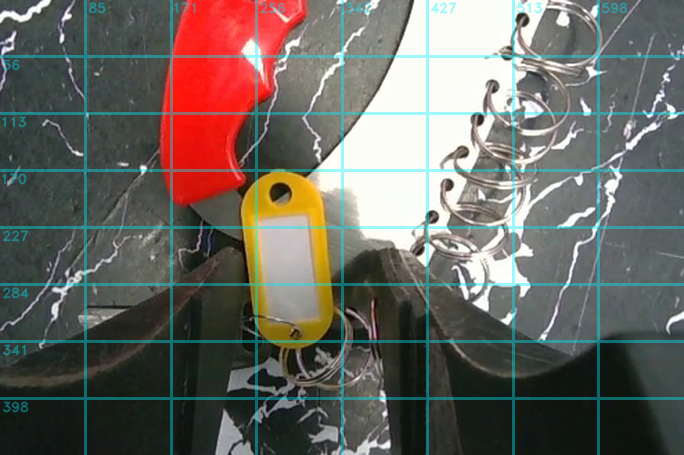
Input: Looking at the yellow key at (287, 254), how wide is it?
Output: Approximately 0.9 inches.
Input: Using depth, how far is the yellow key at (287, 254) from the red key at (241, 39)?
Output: Approximately 2.2 inches.
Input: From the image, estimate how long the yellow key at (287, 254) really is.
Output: Approximately 1.9 inches.
